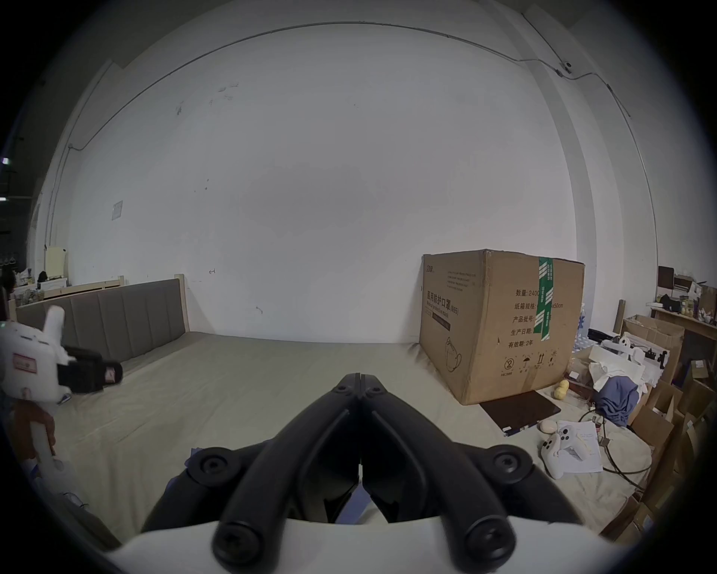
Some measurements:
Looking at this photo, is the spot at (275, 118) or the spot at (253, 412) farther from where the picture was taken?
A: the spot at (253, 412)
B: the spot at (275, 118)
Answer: B: the spot at (275, 118)
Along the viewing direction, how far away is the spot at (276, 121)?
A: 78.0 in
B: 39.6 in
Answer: B: 39.6 in
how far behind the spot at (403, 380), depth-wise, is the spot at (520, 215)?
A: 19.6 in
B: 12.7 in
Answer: B: 12.7 in
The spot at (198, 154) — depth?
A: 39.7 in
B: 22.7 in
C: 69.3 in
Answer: A: 39.7 in
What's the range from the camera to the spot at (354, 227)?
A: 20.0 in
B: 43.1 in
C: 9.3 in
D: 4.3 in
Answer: B: 43.1 in
